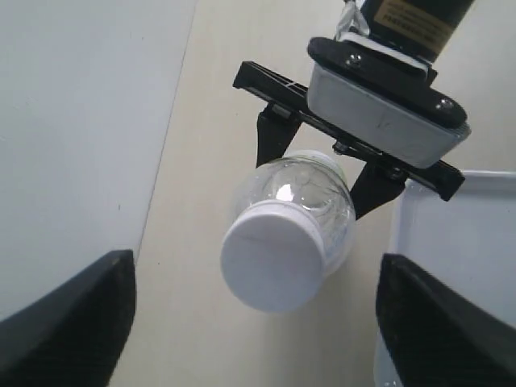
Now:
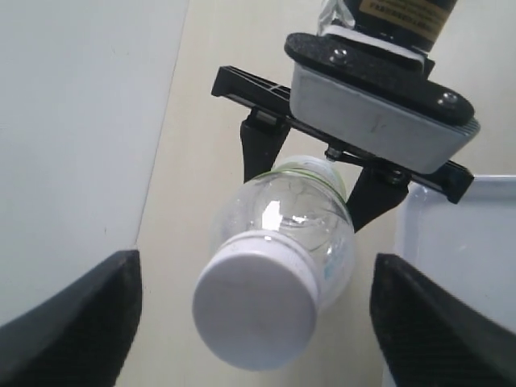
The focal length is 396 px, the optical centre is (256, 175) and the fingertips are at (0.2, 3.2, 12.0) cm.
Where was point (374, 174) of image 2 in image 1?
[375, 169]
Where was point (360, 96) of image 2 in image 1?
[370, 96]
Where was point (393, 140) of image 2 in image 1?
[396, 138]
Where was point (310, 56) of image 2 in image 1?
[329, 59]
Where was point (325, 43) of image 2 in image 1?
[343, 48]
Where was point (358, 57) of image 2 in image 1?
[370, 63]
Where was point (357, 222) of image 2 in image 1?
[358, 211]
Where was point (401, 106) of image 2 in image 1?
[404, 107]
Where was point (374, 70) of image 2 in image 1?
[383, 75]
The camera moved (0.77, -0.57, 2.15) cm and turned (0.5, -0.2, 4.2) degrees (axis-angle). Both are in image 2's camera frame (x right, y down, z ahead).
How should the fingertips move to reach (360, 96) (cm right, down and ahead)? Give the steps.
Match in image 1: (370, 96)
Lens distortion: small
Without the rotation = (370, 96) rotated by (-0.5, 0.2, -4.2) degrees = (365, 91)
Parallax in x = 365 - 360 = 5 px, too small to triangulate
Depth by eye ~ 12.9 cm
Right of the camera = (x - centre x) * depth / focal length = (360 - 256) * 12.9 / 396 = 3.4 cm
Down from the camera = (y - centre y) * depth / focal length = (96 - 175) * 12.9 / 396 = -2.6 cm
Offset = (right, down, depth) - fingertips = (3.4, -2.6, 12.9) - (0.2, 3.2, 12.0) = (3.2, -5.8, 0.9) cm
Would closing now pinch that exact spot? no
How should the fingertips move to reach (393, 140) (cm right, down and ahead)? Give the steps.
Match in image 1: (396, 138)
Lens distortion: small
Without the rotation = (396, 138) rotated by (-0.5, 0.2, -4.2) degrees = (394, 131)
Parallax in y = 131 - 140 = -9 px, too small to triangulate
Depth by eye ~ 13.5 cm
Right of the camera = (x - centre x) * depth / focal length = (393 - 256) * 13.5 / 396 = 4.7 cm
Down from the camera = (y - centre y) * depth / focal length = (140 - 175) * 13.5 / 396 = -1.2 cm
Offset = (right, down, depth) - fingertips = (4.7, -1.2, 13.5) - (0.2, 3.2, 12.0) = (4.5, -4.4, 1.5) cm
Would closing now pinch that exact spot? no
